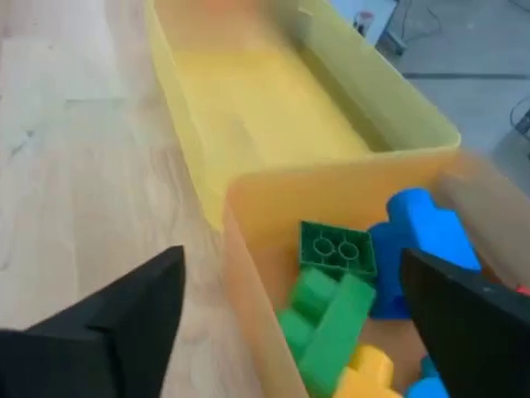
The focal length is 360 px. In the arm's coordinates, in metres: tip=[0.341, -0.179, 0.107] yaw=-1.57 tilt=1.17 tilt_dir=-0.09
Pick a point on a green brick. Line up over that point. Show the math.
Green brick: pixel (335, 248)
Spot straight below the gripper: (267, 324)
Error right in the image ≈ 0.055 m
Error up in the image ≈ 0.078 m
Image right, in the arm's axes = (cos(yaw), sin(yaw)) = (cos(-1.57), sin(-1.57)) = (0.001, -1.000)
Image up, in the arm's axes = (-sin(yaw), cos(yaw)) = (1.000, 0.001)
Move = error right · image right + error up · image up = 0.055 · (0.001, -1.000) + 0.078 · (1.000, 0.001) = (0.078, -0.055) m
Target = tip + move = (0.341, -0.179) + (0.078, -0.055) = (0.419, -0.234) m
Length of the move = √(0.078² + (-0.055)²) = 0.095 m
Lined up to begin with (within 0.02 m)? 0.095 ≥ 0.02, so no
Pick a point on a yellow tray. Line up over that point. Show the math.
Yellow tray: pixel (288, 97)
Spot straight below the gripper: (267, 324)
Error right in the image ≈ 0.033 m
Error up in the image ≈ 0.261 m
Image right, in the arm's axes = (cos(yaw), sin(yaw)) = (cos(-1.57), sin(-1.57)) = (0.001, -1.000)
Image up, in the arm's axes = (-sin(yaw), cos(yaw)) = (1.000, 0.001)
Move = error right · image right + error up · image up = 0.033 · (0.001, -1.000) + 0.261 · (1.000, 0.001) = (0.261, -0.033) m
Target = tip + move = (0.341, -0.179) + (0.261, -0.033) = (0.602, -0.212) m
Length of the move = √(0.261² + (-0.033)²) = 0.263 m
Lined up to begin with (within 0.02 m)? 0.263 ≥ 0.02, so no
